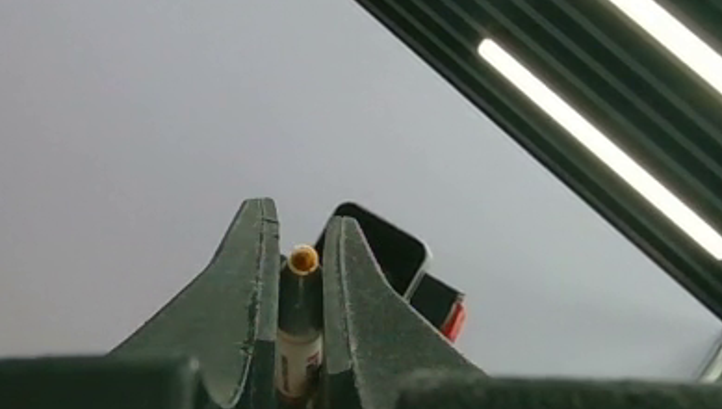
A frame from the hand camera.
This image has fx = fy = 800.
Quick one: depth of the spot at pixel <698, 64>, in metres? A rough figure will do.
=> 2.75 metres
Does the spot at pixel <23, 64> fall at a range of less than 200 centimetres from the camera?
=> yes
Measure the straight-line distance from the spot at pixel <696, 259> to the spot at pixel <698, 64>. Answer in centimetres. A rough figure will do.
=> 125 centimetres
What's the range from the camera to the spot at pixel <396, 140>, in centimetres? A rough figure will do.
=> 93 centimetres
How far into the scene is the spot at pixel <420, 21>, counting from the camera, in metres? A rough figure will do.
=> 3.90 metres
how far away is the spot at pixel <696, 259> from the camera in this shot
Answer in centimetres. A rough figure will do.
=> 371 centimetres
